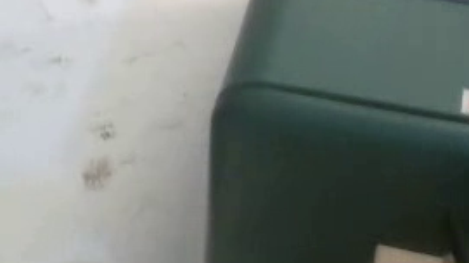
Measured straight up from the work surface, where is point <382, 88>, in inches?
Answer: About 6.2 inches
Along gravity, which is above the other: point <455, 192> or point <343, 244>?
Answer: Point <455, 192>
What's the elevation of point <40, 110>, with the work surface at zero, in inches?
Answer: About 0.0 inches
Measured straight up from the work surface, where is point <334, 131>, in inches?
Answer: About 6.0 inches
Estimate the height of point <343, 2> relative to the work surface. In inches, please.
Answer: About 6.2 inches
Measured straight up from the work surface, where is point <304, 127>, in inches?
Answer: About 6.0 inches
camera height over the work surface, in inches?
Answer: About 12.2 inches
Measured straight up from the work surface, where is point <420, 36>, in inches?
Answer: About 6.2 inches
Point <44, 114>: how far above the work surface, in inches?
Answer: About 0.0 inches
